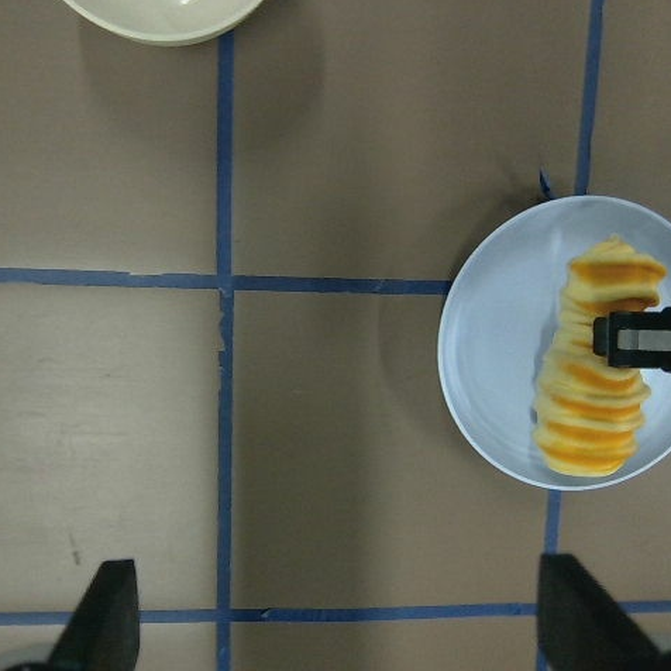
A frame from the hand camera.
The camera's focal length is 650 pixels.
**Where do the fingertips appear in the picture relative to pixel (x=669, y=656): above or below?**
above

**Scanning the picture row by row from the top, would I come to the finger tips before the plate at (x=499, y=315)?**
no

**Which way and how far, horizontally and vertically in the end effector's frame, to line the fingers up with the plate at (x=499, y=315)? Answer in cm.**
right: 13.5 and up: 3.8

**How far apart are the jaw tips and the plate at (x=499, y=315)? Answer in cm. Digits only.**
33.2

